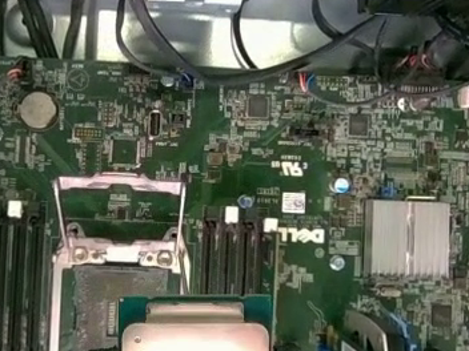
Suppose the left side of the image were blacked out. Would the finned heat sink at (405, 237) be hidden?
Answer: no
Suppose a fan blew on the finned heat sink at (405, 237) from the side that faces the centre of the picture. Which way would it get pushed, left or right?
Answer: right
